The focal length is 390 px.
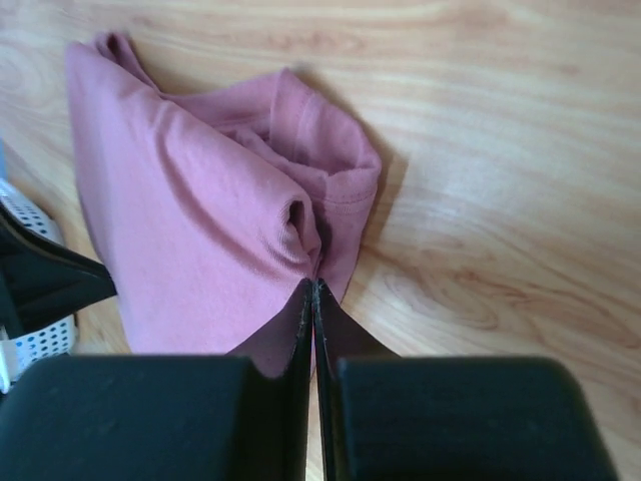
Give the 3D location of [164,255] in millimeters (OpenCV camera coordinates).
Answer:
(-92, 10, 235)

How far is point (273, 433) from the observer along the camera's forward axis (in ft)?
0.166

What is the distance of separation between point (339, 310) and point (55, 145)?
43.9cm

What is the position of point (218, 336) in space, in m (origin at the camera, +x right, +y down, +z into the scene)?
(-0.055, 0.055, 0.219)

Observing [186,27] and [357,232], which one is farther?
[186,27]

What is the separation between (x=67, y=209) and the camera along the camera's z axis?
0.435 m

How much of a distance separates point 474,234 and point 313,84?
9.0 cm

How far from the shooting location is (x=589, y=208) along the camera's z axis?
10.7 cm

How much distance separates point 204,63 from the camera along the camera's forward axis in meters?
0.211

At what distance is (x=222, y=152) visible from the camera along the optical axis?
16.9 cm

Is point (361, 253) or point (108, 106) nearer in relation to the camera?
point (361, 253)

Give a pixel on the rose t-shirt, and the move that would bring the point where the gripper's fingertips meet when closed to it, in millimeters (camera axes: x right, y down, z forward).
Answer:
(200, 231), offset (-56, -24, 43)

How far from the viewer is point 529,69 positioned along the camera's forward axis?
0.361ft

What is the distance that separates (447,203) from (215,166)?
3.87 inches

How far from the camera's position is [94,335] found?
464 mm

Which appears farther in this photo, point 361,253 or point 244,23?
point 244,23

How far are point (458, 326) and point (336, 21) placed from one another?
4.92 inches

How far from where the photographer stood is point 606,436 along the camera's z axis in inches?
4.54
